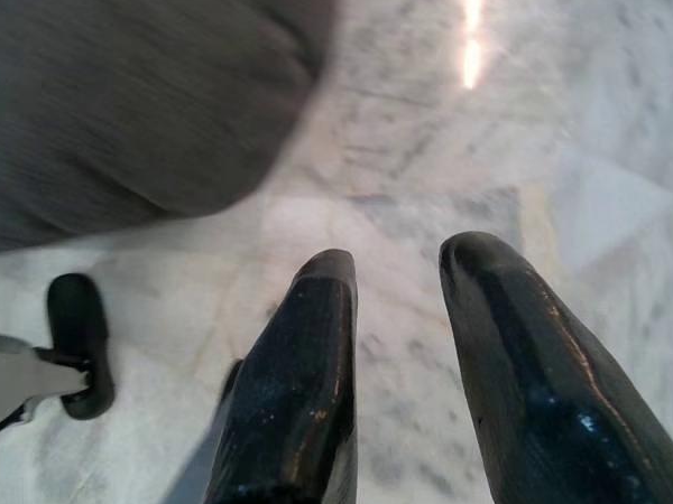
The distance from the camera to the surface at (108, 360) is 24.5 inches.
Along the camera's viewing axis, the surface at (396, 296) is 27.8 inches out.
The distance between the lens and the surface at (429, 465) is 28.2 inches.
The distance between the lens and the surface at (509, 335) is 2.5 inches.
Looking through the camera, the surface at (195, 287) is about 25.4 inches away.
Of the surface at (83, 413) and the surface at (422, 388), the more distant from the viewpoint is the surface at (422, 388).
